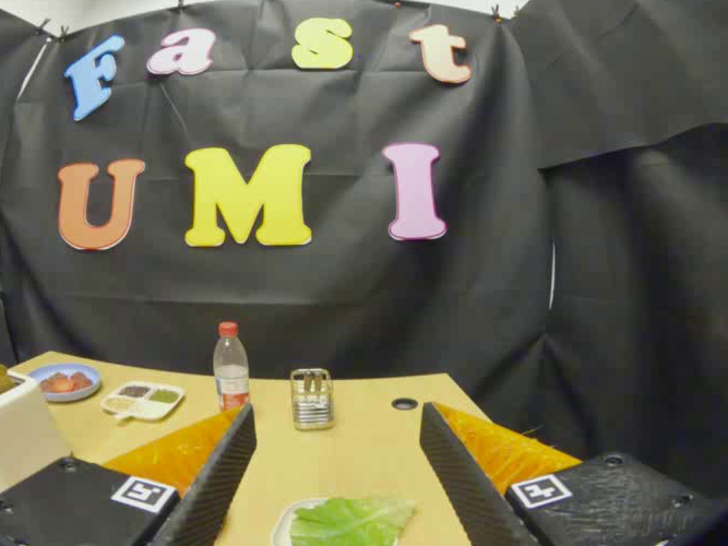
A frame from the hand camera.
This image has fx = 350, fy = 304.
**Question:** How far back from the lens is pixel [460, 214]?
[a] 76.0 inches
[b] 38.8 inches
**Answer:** [b]

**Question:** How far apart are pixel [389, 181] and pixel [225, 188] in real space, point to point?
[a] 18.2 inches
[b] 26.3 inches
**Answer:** [a]

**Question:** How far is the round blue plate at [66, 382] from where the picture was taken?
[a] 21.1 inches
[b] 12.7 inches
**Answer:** [a]

